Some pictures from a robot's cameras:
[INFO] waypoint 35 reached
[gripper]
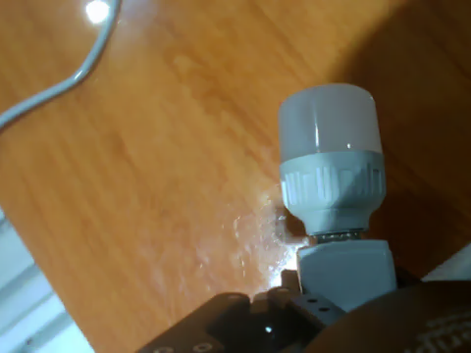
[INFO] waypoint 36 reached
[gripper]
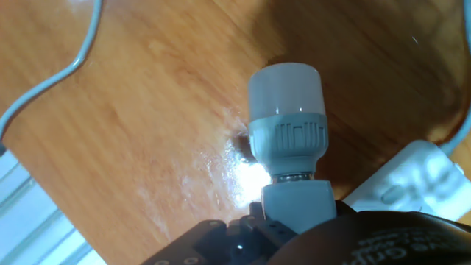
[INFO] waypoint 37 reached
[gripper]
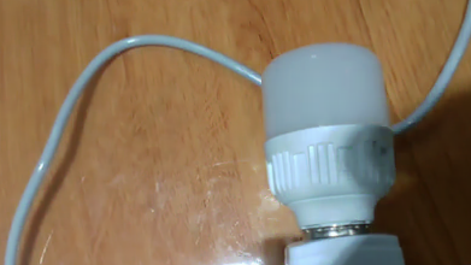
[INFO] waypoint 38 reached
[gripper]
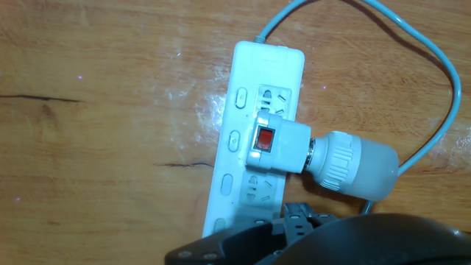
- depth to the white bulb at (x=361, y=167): 0.254 m.
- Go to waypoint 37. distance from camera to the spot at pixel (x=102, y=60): 0.346 m.
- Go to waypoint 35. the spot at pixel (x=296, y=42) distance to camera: 0.327 m.
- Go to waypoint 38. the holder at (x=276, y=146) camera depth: 0.255 m.
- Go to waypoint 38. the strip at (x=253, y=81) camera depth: 0.322 m.
